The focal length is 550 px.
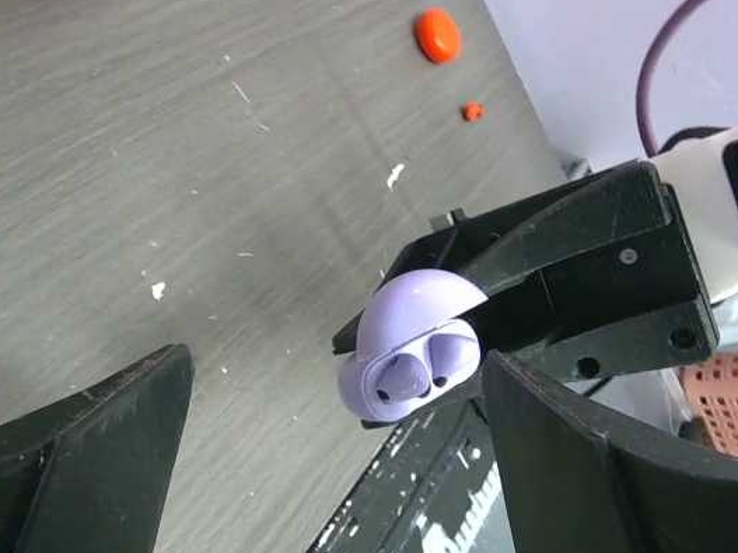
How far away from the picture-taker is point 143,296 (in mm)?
305

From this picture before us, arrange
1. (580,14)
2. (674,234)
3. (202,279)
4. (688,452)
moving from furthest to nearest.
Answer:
1. (580,14)
2. (202,279)
3. (674,234)
4. (688,452)

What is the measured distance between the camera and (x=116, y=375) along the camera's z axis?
0.371 ft

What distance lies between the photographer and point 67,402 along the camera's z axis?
97 millimetres

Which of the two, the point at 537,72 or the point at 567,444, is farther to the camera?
the point at 537,72

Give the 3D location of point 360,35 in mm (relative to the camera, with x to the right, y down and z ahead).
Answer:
(-8, -205, 472)

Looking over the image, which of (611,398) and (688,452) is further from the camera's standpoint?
(611,398)

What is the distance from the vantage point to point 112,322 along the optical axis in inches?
11.44

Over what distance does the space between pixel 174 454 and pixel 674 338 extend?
0.166 meters

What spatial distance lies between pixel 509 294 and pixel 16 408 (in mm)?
235

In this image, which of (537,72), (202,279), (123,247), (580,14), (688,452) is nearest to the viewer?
(688,452)

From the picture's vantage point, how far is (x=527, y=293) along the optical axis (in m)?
0.223

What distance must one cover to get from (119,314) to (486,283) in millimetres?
205

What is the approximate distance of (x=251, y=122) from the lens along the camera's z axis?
0.377 meters

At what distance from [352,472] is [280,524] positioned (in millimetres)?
66

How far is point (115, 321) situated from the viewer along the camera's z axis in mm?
291

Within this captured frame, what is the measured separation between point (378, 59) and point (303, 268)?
8.40 inches

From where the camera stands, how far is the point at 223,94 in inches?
14.39

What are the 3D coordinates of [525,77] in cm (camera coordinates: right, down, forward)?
(19.7, -25.0, 70.6)

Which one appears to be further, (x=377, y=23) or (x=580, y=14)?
(x=580, y=14)

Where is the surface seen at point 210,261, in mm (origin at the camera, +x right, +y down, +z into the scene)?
(-99, -9, 338)

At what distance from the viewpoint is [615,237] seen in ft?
0.620

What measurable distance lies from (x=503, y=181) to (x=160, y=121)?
1.218 ft
